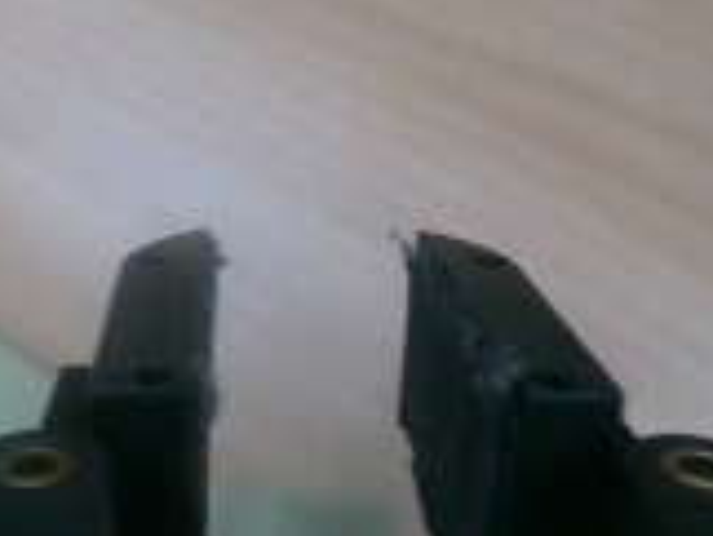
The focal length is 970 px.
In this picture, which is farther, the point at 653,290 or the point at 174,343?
the point at 653,290

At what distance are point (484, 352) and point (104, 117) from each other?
0.124 meters

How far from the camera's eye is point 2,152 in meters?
0.179

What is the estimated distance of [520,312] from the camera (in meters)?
0.089

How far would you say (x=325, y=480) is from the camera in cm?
15.9

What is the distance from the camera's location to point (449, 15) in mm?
206

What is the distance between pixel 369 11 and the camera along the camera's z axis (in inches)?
8.05

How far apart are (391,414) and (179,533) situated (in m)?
0.091

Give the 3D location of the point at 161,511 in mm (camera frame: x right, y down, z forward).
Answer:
(-16, 20, 77)

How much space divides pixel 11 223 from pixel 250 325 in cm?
4.9

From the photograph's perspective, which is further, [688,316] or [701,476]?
[688,316]

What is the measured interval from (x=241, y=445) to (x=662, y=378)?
74 mm

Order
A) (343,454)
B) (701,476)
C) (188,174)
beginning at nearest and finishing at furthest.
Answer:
(701,476) → (343,454) → (188,174)

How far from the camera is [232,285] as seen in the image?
0.566ft

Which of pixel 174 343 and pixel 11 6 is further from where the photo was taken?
pixel 11 6

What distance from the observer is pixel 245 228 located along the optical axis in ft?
0.585

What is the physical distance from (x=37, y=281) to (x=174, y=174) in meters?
0.033

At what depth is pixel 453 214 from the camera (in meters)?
0.186

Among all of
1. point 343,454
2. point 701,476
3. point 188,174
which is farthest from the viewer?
point 188,174

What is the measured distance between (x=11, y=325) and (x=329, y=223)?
6.1cm

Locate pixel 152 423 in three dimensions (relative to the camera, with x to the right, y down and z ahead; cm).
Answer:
(-1.6, 1.2, 7.5)

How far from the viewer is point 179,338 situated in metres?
0.082

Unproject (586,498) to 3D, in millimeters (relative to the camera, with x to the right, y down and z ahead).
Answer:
(18, 18, 79)
